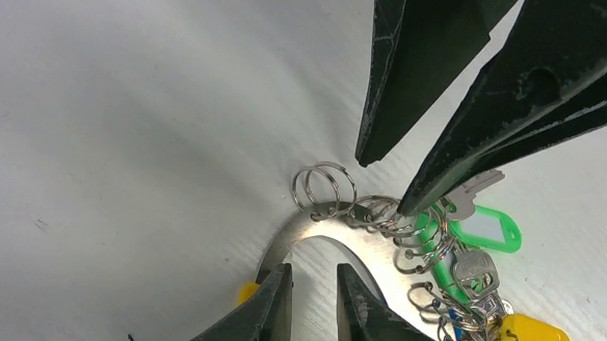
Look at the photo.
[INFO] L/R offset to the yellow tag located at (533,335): Right: 10.5 centimeters
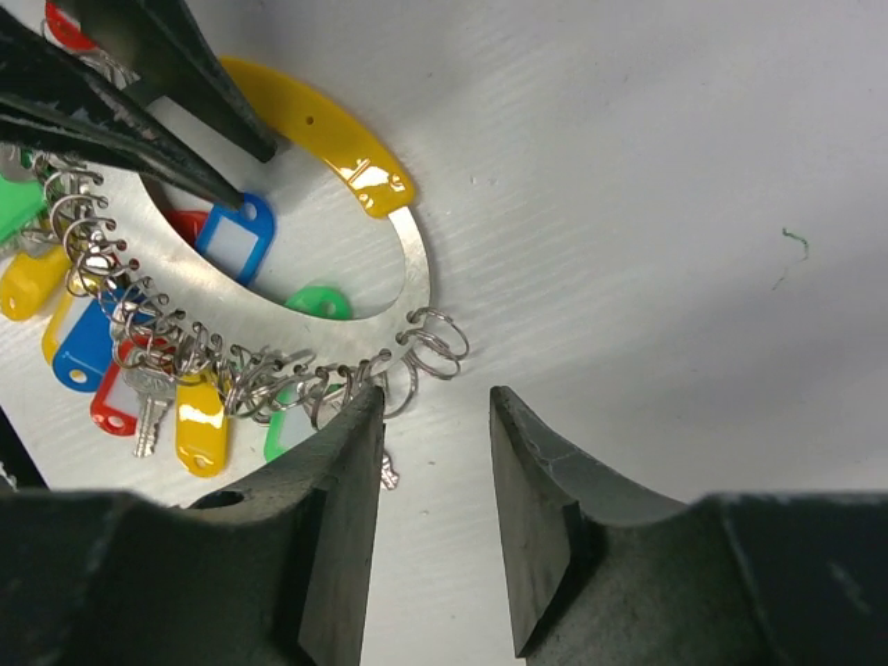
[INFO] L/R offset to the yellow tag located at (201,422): Left: 9.1 centimeters
